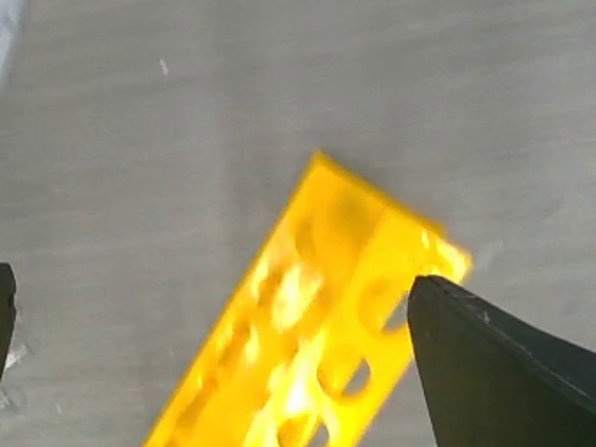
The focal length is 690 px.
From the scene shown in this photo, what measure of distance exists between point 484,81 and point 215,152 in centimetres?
14.2

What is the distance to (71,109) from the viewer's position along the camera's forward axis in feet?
1.212

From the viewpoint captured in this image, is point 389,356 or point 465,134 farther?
point 465,134

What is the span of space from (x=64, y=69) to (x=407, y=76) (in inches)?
7.28

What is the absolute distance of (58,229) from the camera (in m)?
0.376

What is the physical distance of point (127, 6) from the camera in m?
0.362

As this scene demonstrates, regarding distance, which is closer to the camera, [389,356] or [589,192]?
[389,356]

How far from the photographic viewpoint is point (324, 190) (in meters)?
0.352

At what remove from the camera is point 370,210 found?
35.0cm

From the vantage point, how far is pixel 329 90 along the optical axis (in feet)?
1.188

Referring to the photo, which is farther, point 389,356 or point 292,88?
point 292,88

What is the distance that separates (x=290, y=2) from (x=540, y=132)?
5.63 inches

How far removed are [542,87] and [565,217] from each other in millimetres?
66

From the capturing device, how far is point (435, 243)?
0.924 feet

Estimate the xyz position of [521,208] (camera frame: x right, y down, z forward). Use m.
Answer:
(0.112, -0.008, 0.363)

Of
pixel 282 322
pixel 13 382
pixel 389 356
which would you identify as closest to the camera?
pixel 389 356

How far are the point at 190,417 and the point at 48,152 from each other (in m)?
0.166

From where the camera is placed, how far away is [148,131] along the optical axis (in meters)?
0.368

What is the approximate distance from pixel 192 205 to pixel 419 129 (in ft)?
0.412

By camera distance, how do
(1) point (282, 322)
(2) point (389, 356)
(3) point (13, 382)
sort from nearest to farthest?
(2) point (389, 356) < (1) point (282, 322) < (3) point (13, 382)

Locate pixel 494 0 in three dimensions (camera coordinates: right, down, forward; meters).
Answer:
(0.098, -0.112, 0.354)

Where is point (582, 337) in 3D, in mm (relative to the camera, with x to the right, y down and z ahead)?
(144, 57, 368)

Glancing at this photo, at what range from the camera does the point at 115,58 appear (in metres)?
0.365
